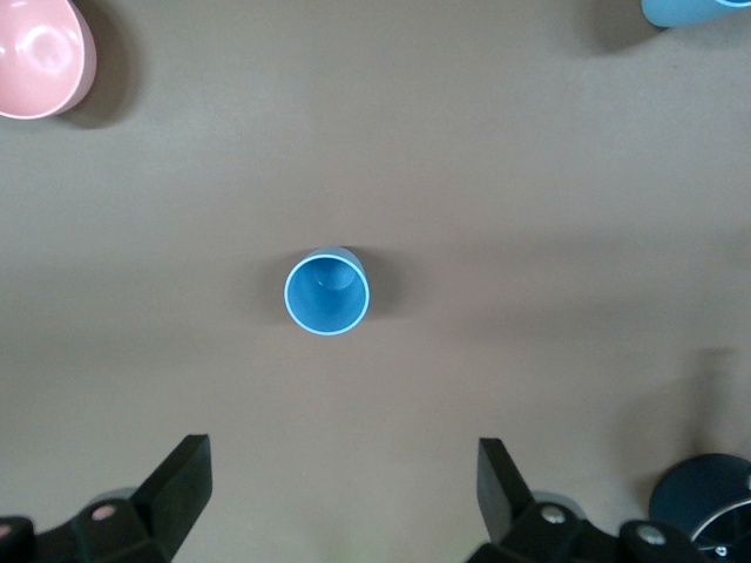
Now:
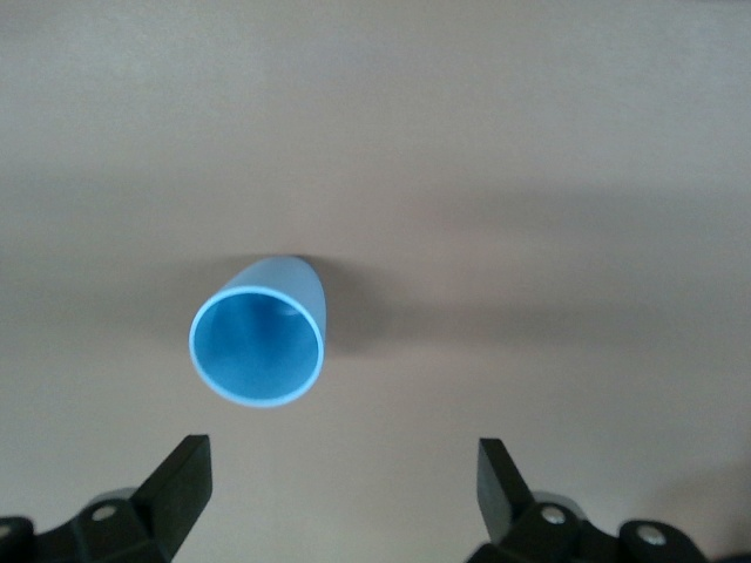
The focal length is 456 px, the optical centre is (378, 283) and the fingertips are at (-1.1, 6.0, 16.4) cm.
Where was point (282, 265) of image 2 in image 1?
[337, 249]
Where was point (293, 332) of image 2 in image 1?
[348, 289]
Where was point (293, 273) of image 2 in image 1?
[346, 252]
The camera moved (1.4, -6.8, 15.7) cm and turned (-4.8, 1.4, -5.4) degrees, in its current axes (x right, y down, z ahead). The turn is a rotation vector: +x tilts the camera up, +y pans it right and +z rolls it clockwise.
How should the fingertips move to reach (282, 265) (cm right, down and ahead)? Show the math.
Match in image 1: (337, 249)
Lens distortion: small
Corrected for the turn = (337, 249) rotated by (4.8, -1.4, 5.4) degrees = (331, 206)
Parallax in y = 206 - 265 = -59 px
Pixels from centre = 206 - 283 = -77 px
Depth = (focal length * move down - pixels from centre * move ahead) / parallax = (456 * (-6.8) - (-77) * 15.7) / (-59) = (-3100.8 - (-1208.9)) / (-59) = -1891.9 / (-59) = 32.1 cm
Right of the camera = (x - centre x) * depth / focal length = (282 - 378) * 32.1 / 456 = -6.8 cm
Down from the camera = (y - centre y) * depth / focal length = (265 - 283) * 32.1 / 456 = -1.3 cm
Offset = (right, down, depth) - fingertips = (-6.8, -1.3, 32.1) - (-1.1, 6.0, 16.4) = (-5.7, -7.3, 15.7) cm
Would the fingertips close on that exact spot? no
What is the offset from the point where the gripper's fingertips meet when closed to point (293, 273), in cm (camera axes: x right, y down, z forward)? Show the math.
Match in image 1: (346, 252)
Lens distortion: small
Corrected for the turn = (346, 252) rotated by (4.8, -1.4, 5.4) degrees = (339, 210)
Parallax in y = 210 - 273 = -63 px
Pixels from centre = 210 - 283 = -73 px
Depth = (focal length * move down - pixels from centre * move ahead) / parallax = (456 * (-6.8) - (-73) * 15.7) / (-63) = (-3100.8 - (-1146.1)) / (-63) = -1954.7 / (-63) = 31.0 cm
Right of the camera = (x - centre x) * depth / focal length = (293 - 378) * 31.0 / 456 = -5.8 cm
Down from the camera = (y - centre y) * depth / focal length = (273 - 283) * 31.0 / 456 = -0.7 cm
Offset = (right, down, depth) - fingertips = (-5.8, -0.7, 31.0) - (-1.1, 6.0, 16.4) = (-4.7, -6.7, 14.6) cm
Would the fingertips close on that exact spot? no
